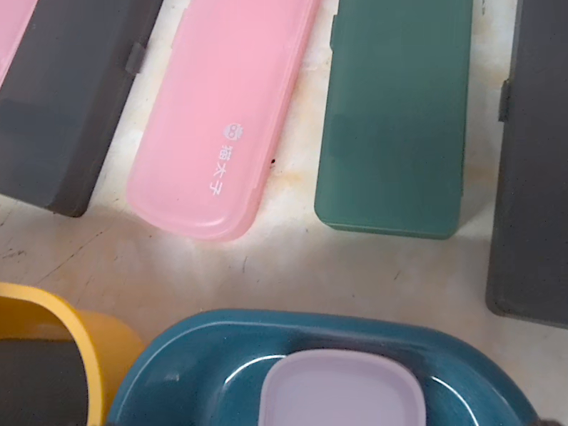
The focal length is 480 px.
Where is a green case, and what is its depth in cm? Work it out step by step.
Location: (392, 150)
Endpoints: (332, 34), (470, 47)
Size in pixels = √((470 − 332)² + (47 − 34)²) = 139 px
True size ≈ 7.3 cm
Depth = focal length × true size ÷ size in pixels = 480 × 7.3 ÷ 139 = 25.2 cm
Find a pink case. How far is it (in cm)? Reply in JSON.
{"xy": [207, 147], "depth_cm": 26.9}
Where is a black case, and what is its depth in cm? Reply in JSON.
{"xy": [46, 138], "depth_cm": 29.0}
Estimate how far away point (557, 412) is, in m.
0.216
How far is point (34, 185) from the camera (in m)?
0.283
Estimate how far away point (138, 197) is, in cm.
27.2
